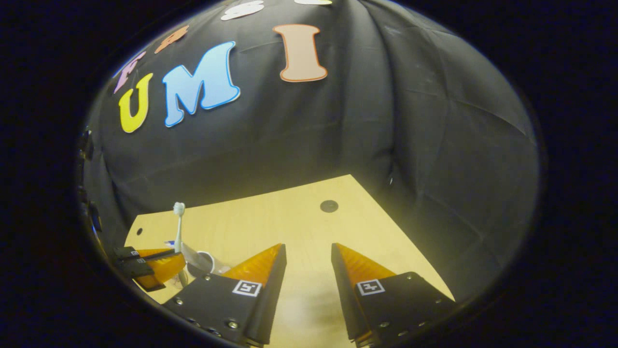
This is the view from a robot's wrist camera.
the camera and pixel <389, 281> less than 150 millimeters apart? (yes/no)
=> yes
From this vantage point, how far off is pixel <386, 226> in millimeters? Digits only.
=> 360
From the camera's point of view, how much farther is pixel <409, 228> than pixel <300, 303> in millimeters? Digits only.
=> 262
I need the actual distance from pixel <386, 226> to pixel <409, 228>, not the on-screen one. In millimeters, please. Digits only.
=> 218
Is the distance from the camera to pixel <288, 281> smaller than the distance from the camera to pixel <182, 166>? (yes/no)
=> yes
What distance separates pixel <330, 226> from the camera in millimeters? Digits only.
=> 382
